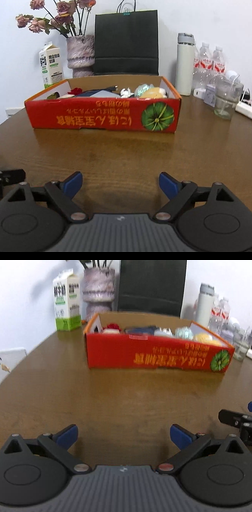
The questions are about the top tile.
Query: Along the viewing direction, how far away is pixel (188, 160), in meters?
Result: 0.202 meters
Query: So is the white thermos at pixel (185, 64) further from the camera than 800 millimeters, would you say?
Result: no
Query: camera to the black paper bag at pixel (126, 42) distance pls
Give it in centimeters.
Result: 48.2 centimeters
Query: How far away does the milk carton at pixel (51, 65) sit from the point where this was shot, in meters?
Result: 0.491 meters
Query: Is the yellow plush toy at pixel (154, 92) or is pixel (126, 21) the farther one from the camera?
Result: pixel (126, 21)
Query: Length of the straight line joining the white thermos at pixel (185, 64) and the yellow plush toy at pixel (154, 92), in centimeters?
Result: 25.7 centimeters
